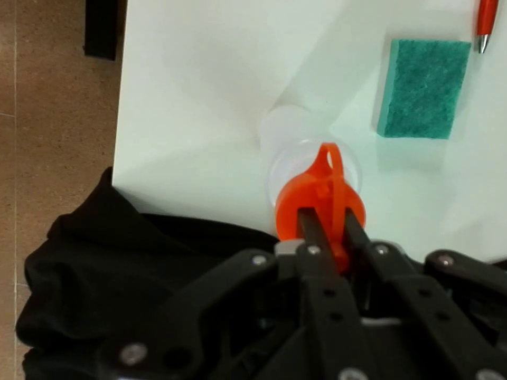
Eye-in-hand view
Query: One person says the orange lid is left of the green sponge in the camera view; another says right. Which word did the mistaken person use: left or right?
Result: Right.
Query: In a Ken Burns effect going from the green sponge to the orange lid, does the view drift right or left?
Result: Left.
Query: Flicking between left and right images of a stereo camera here, which would appear to jump less: the orange lid or the green sponge?
Result: The green sponge.
